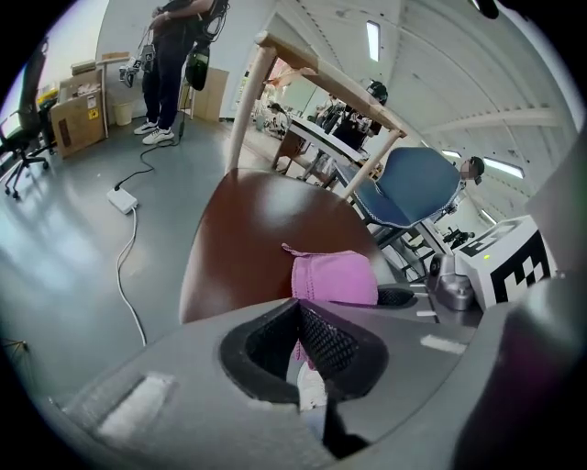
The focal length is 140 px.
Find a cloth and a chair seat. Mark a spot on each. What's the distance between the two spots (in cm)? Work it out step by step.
Cloth: pixel (343, 276), depth ≈ 13.4 cm
Chair seat: pixel (239, 266), depth ≈ 16.1 cm
Offset across the image ≈ 11.7 cm
Depth offset = 16.1 − 13.4 = 2.7 cm
Straight-line distance = √(offset across the image² + depth offset²) = √(11.7² + 2.7²) = 12.0 cm
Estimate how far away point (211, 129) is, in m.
1.214
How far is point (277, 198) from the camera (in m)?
0.264
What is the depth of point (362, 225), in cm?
35.8
